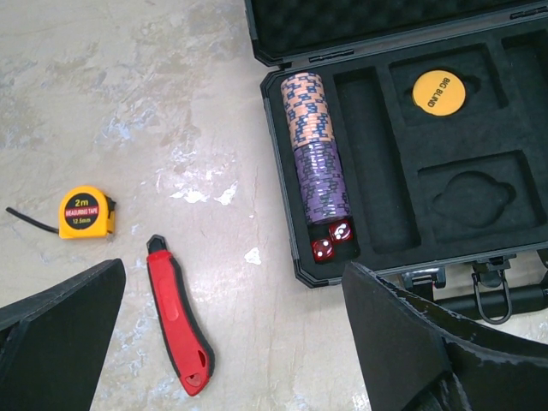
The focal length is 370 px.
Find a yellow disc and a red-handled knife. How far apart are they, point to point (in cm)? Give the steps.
Yellow disc: at (439, 90), depth: about 35.0 cm
Red-handled knife: at (189, 350), depth: about 35.2 cm
Difference in the image plane: about 34.5 cm
Depth difference = 35.2 - 35.0 = 0.2 cm
Distance = sqrt(difference in the image plane^2 + depth difference^2) = sqrt(34.5^2 + 0.2^2) = 34.5 cm
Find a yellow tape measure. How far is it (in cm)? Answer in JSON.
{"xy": [86, 217], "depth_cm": 38.9}
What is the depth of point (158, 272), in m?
0.373
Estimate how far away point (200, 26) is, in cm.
43.7
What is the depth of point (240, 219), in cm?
38.9
